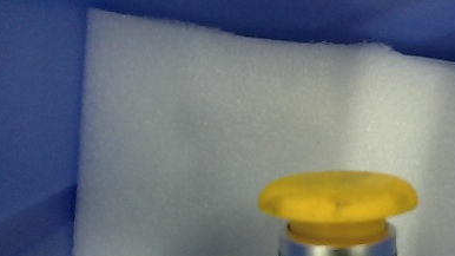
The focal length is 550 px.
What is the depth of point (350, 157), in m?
0.171
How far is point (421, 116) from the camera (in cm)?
17.0
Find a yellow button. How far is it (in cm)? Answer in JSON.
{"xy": [331, 208], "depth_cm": 13.3}
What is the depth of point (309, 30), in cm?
16.6
